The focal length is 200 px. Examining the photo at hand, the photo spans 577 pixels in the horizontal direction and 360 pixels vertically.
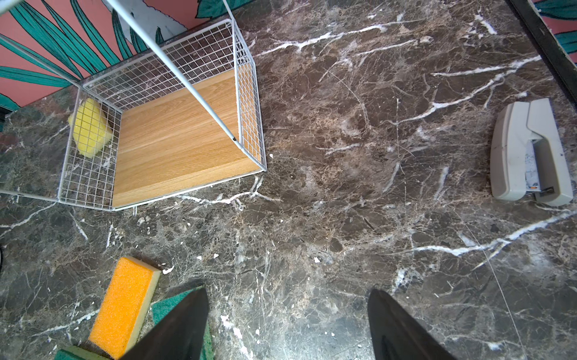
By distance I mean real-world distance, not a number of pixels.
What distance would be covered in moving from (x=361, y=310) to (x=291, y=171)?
0.189 m

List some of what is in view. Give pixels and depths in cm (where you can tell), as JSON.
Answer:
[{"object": "bottom board", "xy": [174, 134], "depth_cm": 36.7}, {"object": "grey stapler", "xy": [530, 153]}]

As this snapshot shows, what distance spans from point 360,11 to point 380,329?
0.426 m

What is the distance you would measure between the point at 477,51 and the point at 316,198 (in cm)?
28.8

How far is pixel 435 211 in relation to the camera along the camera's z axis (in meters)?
0.243

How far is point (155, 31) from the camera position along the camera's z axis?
1.561ft

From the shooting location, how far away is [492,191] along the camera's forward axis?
229 mm

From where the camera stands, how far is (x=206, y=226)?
320 mm

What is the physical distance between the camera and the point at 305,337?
248 millimetres

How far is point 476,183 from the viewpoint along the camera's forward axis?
239mm

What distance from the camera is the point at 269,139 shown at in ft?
1.072

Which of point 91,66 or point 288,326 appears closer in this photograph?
point 288,326

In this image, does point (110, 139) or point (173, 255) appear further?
point (110, 139)

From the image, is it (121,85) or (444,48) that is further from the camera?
(121,85)

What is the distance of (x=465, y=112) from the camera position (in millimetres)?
261

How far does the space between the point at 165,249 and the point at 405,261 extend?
34.9 centimetres

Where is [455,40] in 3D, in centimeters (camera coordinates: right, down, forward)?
(24.1, -19.2, 28.7)

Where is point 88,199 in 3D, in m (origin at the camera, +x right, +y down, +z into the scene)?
(-0.394, 0.026, 0.404)
